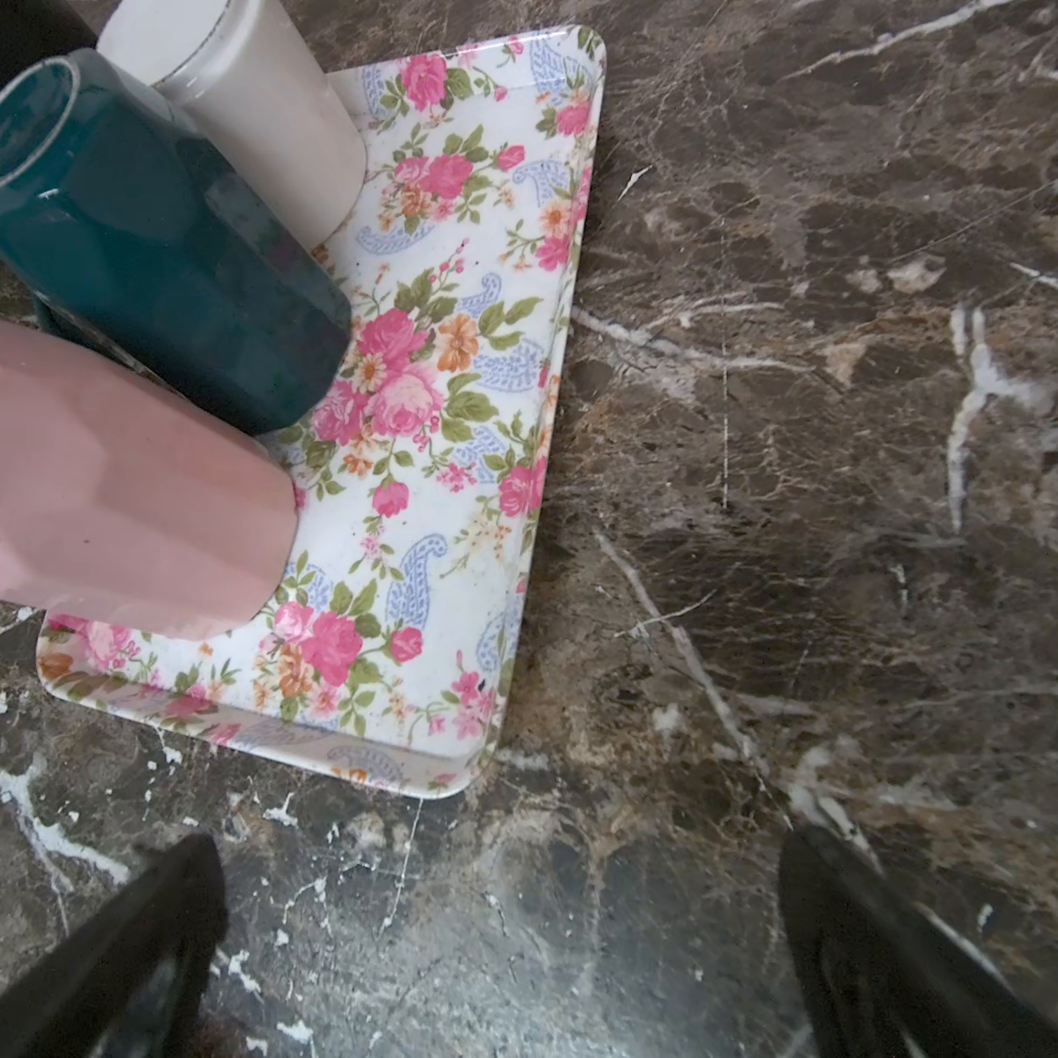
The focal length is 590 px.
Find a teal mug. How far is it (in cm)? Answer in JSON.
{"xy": [115, 207], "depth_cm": 17.4}
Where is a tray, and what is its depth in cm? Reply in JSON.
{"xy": [361, 685], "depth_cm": 21.6}
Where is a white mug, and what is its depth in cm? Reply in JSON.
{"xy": [227, 60], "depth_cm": 21.7}
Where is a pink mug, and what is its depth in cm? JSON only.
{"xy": [21, 472], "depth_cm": 15.4}
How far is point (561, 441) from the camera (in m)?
0.22
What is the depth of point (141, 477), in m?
0.18
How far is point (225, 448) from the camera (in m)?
0.22
